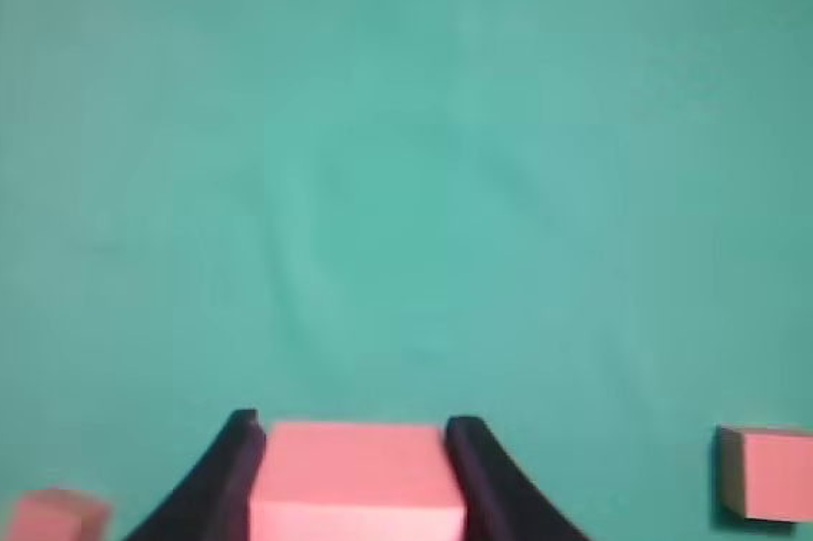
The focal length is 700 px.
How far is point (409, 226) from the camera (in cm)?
32.7
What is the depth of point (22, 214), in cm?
36.3
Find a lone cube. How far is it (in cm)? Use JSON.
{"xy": [762, 473], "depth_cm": 26.6}
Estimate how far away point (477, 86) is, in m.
0.328
